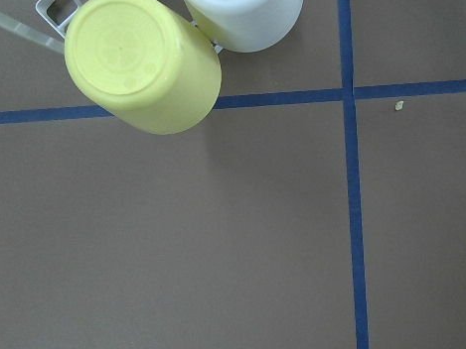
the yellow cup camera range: 22 centimeters.
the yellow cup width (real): 6 centimeters.
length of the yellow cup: 9 centimeters.
